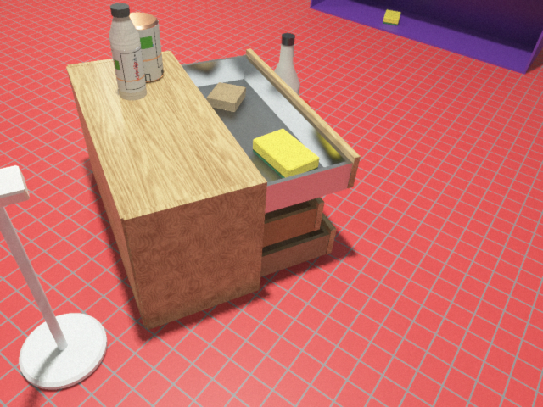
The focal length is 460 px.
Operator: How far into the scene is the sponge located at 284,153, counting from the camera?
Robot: About 83.0 cm from the camera.
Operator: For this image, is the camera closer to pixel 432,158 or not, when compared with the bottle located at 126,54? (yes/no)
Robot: no
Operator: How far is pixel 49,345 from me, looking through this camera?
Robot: About 73.4 cm from the camera.
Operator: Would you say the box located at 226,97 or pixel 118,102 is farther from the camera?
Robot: The box located at 226,97 lies farther out.
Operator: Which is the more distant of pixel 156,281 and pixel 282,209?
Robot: Farther: pixel 282,209
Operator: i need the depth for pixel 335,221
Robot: 101.3 cm, roughly.
